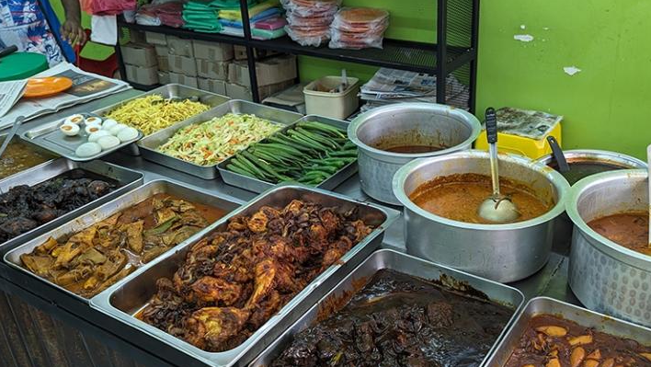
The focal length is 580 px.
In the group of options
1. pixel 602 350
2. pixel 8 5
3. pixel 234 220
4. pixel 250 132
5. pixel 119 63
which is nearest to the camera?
pixel 602 350

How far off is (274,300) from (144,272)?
411 mm

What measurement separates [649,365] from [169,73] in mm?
4612

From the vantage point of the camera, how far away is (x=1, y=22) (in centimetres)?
416

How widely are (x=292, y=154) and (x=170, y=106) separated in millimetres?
957

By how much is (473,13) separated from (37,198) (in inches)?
105

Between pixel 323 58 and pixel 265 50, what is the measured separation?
0.53m

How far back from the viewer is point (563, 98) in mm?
3519

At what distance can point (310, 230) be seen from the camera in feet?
5.90

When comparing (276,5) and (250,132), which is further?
(276,5)

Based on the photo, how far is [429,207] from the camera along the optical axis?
175cm

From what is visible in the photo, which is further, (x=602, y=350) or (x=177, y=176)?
(x=177, y=176)

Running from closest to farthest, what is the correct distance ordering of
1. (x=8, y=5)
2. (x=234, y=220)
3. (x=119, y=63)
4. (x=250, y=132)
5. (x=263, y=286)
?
(x=263, y=286)
(x=234, y=220)
(x=250, y=132)
(x=8, y=5)
(x=119, y=63)

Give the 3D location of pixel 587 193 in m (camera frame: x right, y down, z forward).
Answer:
(0.69, 0.03, 1.50)

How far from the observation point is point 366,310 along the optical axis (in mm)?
1556

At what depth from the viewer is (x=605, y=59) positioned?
10.7ft

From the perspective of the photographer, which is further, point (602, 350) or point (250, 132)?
point (250, 132)

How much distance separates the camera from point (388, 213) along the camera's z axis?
1.85 m

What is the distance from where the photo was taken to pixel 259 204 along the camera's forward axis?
200 centimetres

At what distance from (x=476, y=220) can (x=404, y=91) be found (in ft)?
7.62

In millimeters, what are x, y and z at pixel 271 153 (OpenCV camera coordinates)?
(-227, -130, 2490)

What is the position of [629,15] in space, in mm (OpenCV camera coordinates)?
(1689, -935, 3093)

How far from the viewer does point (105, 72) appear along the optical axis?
5978mm
